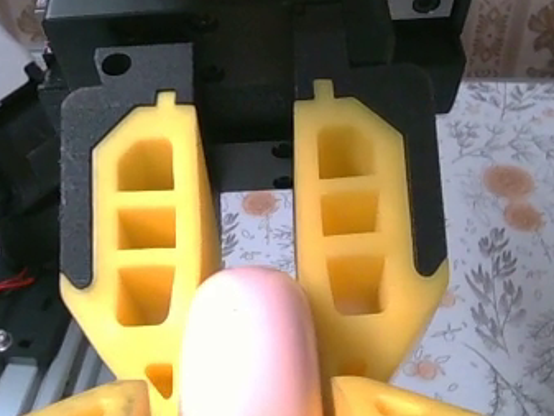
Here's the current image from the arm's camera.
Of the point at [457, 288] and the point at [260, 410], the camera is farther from the point at [457, 288].
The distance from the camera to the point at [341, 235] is 5 inches.
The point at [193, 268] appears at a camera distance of 4 inches.
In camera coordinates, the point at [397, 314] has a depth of 4 inches.
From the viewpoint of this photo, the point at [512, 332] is 17 inches away.
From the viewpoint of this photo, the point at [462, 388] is 16 inches away.
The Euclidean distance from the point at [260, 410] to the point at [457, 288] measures 16 inches.
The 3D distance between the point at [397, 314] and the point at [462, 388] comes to 13 inches.
